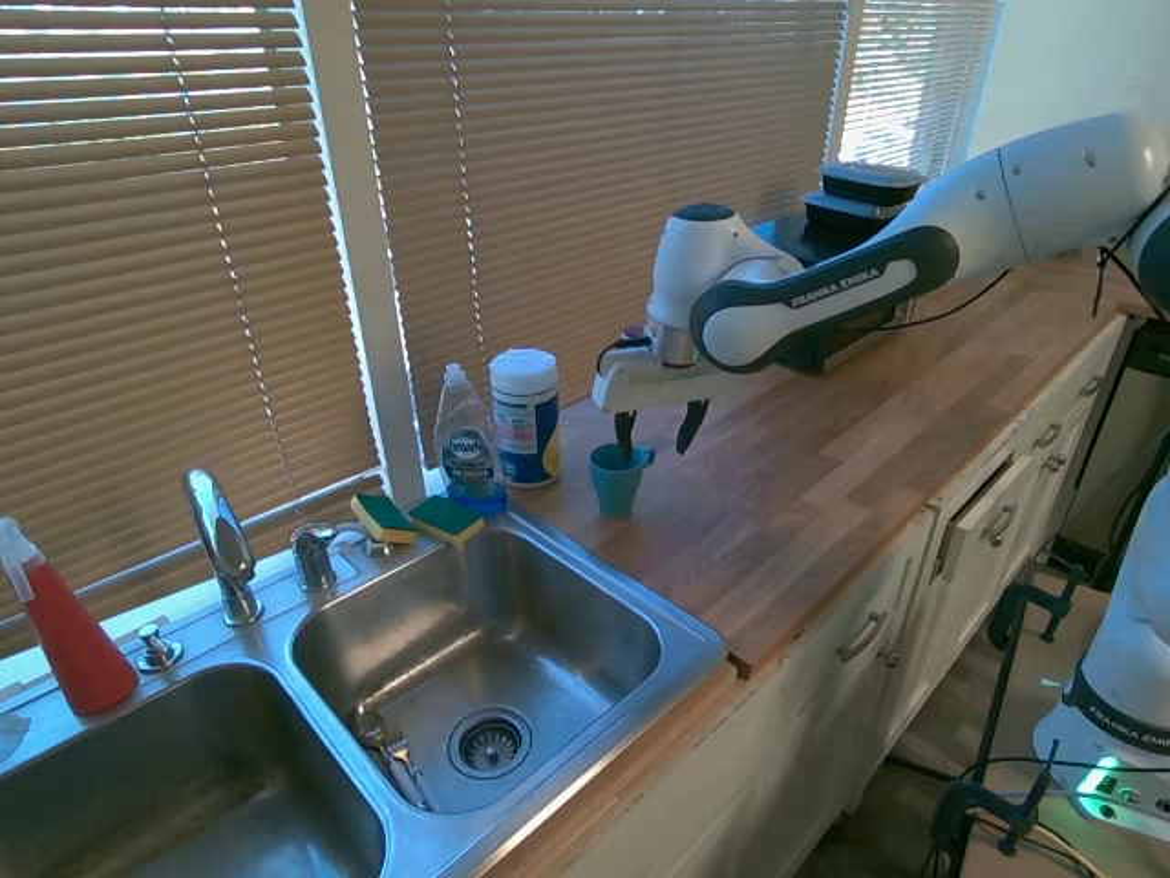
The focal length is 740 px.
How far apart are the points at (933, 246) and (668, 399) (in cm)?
38.1
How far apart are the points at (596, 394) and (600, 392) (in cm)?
1.1
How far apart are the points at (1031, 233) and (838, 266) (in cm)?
16.0
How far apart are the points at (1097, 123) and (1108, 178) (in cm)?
5.1
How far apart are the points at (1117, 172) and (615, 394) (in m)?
0.530
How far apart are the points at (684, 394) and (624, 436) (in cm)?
9.7
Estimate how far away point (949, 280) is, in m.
0.676
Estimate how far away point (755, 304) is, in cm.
72.3
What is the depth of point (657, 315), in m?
0.872
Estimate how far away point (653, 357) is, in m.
0.904
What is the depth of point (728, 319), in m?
0.736
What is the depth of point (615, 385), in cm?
90.4
